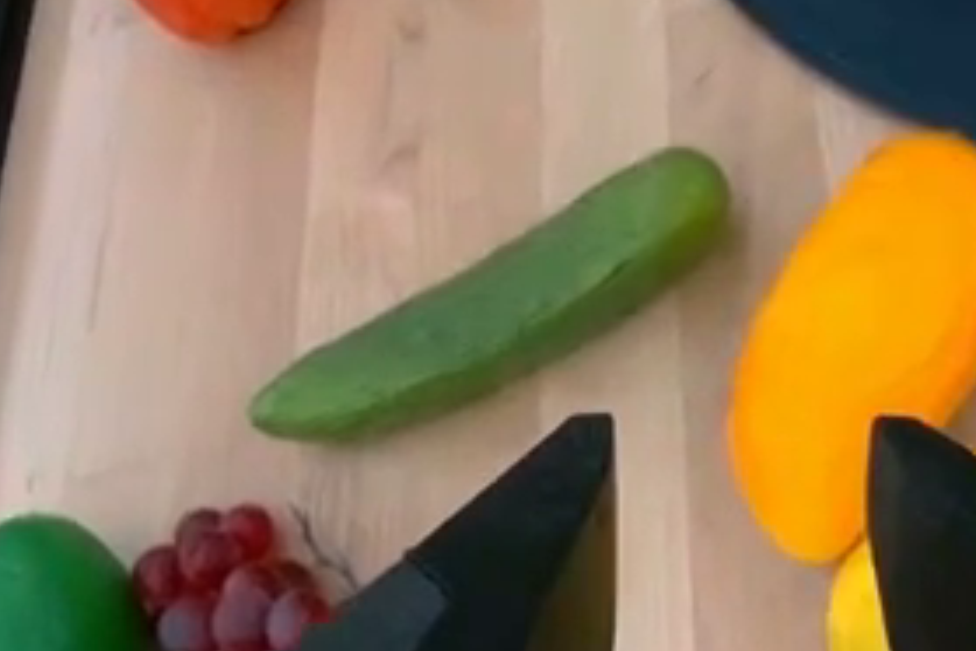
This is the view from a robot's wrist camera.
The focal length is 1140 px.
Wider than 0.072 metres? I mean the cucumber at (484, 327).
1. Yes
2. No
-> 2.
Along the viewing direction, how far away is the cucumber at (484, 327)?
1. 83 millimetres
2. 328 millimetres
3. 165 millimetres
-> 2.
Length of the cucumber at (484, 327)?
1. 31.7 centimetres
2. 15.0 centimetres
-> 2.
